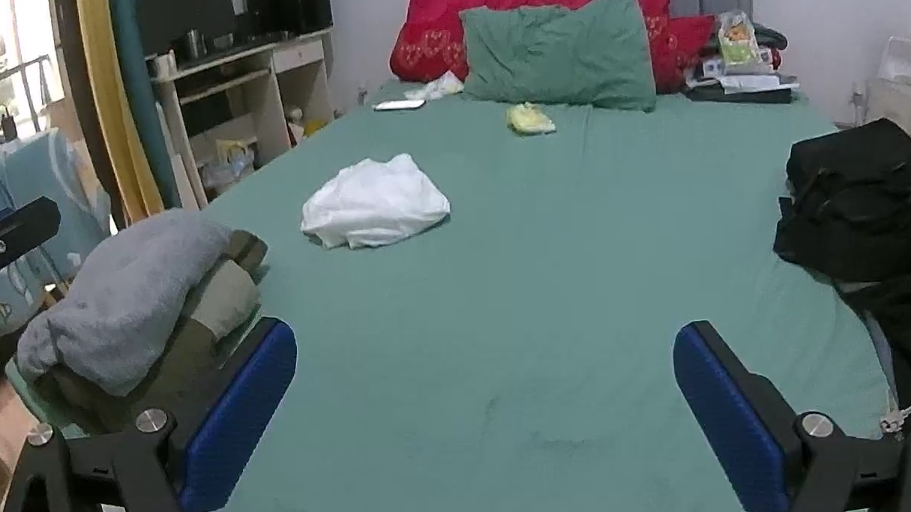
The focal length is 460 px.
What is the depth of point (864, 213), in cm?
45.7
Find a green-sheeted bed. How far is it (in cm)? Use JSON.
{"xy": [564, 300], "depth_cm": 53.1}
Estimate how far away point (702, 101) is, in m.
1.210
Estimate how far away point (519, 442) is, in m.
0.360
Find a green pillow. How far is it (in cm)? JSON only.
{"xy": [559, 59], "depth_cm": 125.0}
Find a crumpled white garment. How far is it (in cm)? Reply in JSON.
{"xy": [375, 203], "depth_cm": 69.1}
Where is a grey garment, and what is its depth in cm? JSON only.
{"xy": [128, 283], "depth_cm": 38.2}
